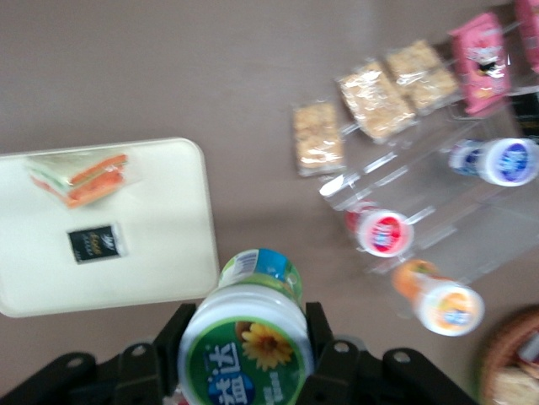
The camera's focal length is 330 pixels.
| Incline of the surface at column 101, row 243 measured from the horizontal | 2° |
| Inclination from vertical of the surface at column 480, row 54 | 85° |
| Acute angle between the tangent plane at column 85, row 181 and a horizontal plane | 73° |
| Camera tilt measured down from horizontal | 79° |
